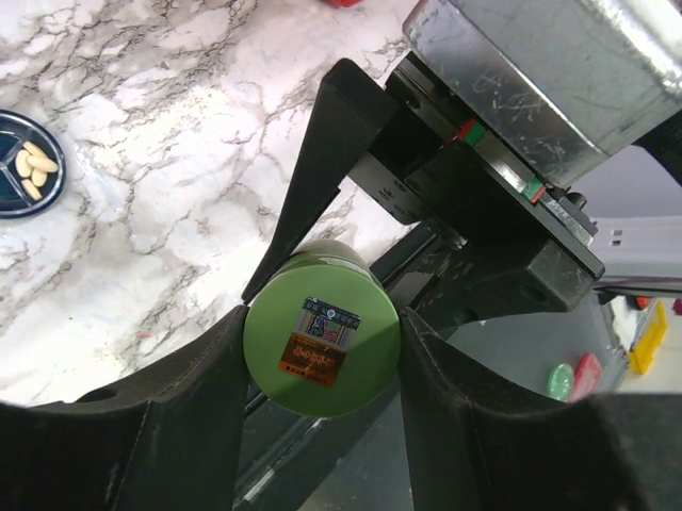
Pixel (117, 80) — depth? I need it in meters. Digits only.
0.334
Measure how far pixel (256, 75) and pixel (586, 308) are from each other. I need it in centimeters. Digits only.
74.1
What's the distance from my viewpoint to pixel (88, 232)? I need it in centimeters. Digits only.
32.5
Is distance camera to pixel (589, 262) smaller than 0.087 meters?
no
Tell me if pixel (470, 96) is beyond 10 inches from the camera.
no
